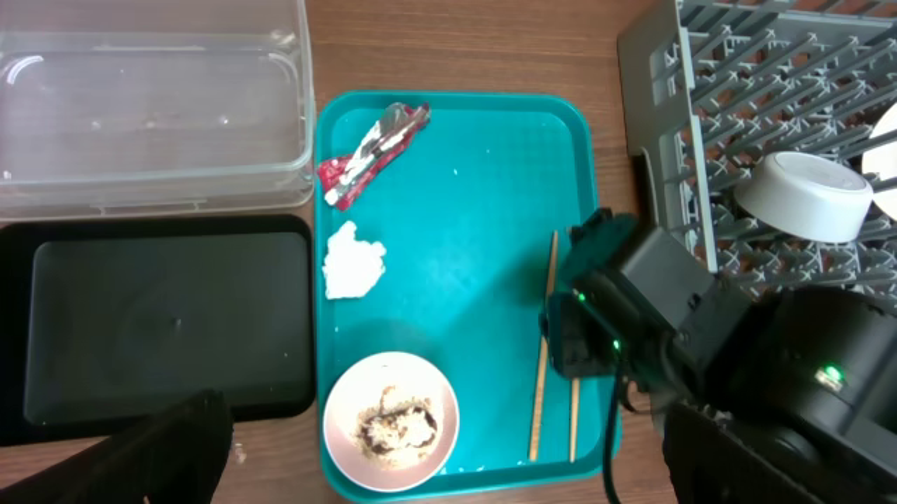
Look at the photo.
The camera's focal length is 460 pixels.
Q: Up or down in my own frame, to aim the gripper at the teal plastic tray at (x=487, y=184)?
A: down
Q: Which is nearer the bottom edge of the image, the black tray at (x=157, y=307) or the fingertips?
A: the fingertips
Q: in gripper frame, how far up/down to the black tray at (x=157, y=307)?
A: down 16.4 centimetres
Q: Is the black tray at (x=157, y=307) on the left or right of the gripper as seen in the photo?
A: left
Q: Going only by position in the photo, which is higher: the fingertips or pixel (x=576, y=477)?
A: the fingertips
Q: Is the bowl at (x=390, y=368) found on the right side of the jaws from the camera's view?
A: no
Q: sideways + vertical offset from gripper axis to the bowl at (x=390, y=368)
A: left 5.6 centimetres, then down 21.6 centimetres
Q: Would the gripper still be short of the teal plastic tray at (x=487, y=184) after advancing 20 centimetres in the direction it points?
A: yes
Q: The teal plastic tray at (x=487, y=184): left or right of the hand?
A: right
